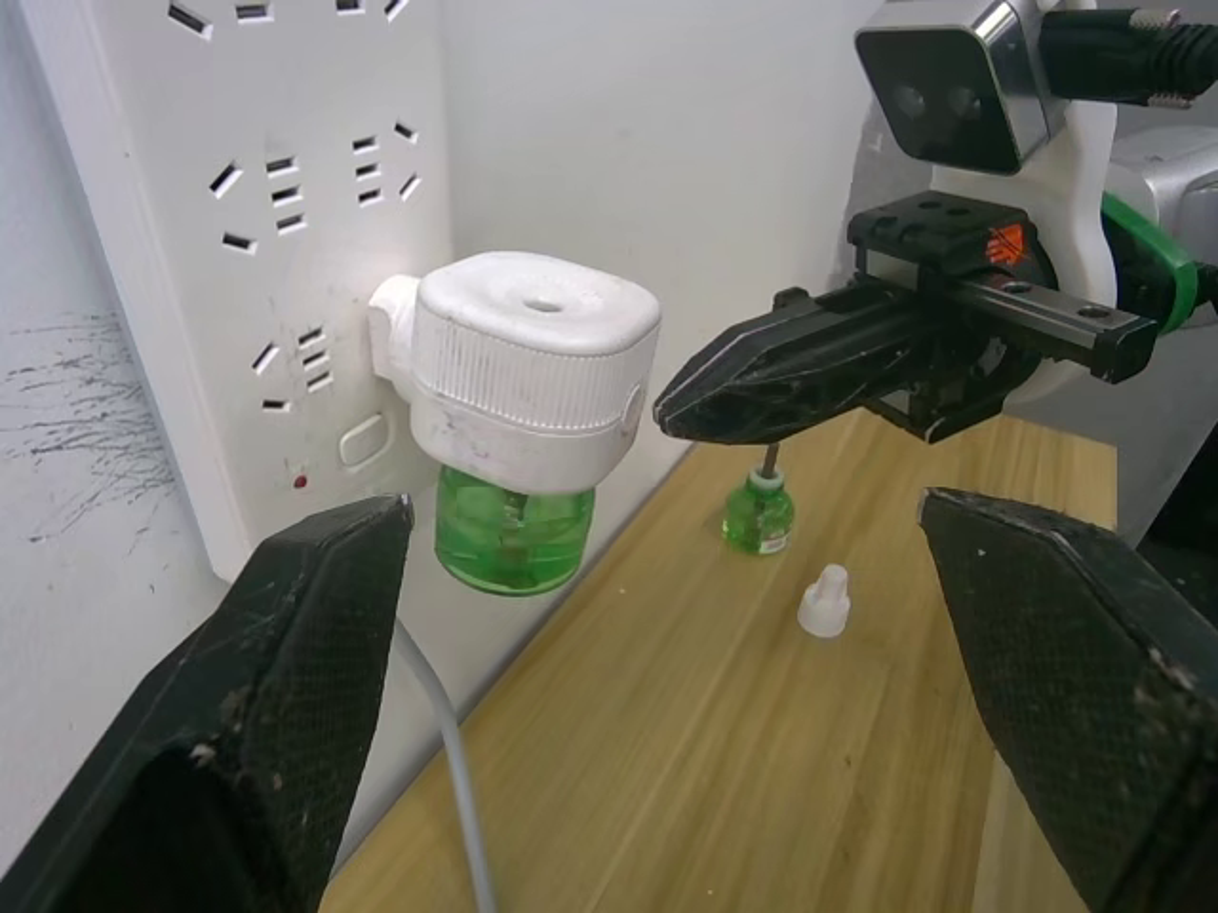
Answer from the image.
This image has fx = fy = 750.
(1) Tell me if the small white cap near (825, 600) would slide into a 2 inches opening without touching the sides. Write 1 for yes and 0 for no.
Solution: 1
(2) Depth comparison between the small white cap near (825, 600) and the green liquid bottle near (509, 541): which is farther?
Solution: the small white cap
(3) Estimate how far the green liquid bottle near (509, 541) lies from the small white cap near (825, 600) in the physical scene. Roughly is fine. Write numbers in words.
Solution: eleven inches
